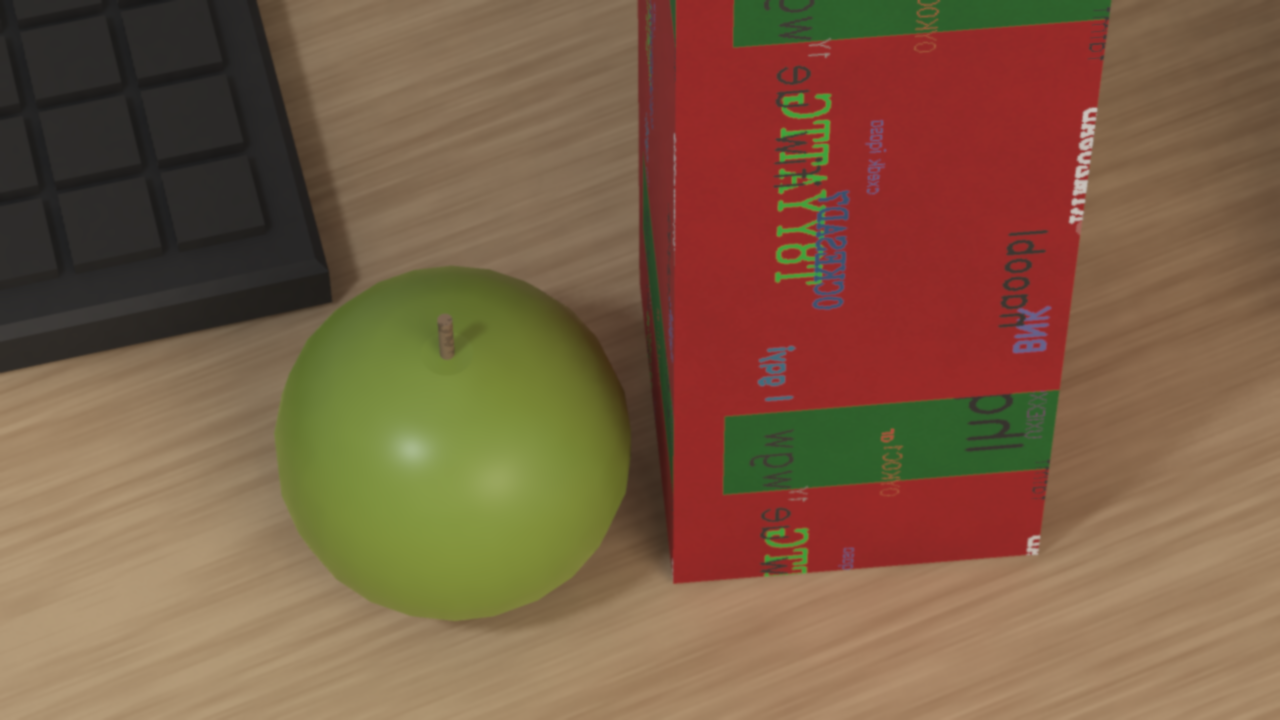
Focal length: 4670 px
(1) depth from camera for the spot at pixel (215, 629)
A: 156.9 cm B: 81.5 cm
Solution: B
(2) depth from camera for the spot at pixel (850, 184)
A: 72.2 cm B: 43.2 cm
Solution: A
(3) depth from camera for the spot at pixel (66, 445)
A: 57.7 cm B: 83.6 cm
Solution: B
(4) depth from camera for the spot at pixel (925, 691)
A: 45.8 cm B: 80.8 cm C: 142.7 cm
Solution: B
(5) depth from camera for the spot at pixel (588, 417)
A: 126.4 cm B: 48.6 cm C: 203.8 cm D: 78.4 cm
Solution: D
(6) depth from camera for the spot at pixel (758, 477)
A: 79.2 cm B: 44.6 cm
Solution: A
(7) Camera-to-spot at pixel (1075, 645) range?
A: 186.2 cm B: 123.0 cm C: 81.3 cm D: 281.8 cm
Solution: C
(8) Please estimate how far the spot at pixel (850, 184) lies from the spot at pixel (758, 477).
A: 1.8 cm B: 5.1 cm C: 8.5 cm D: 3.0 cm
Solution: C
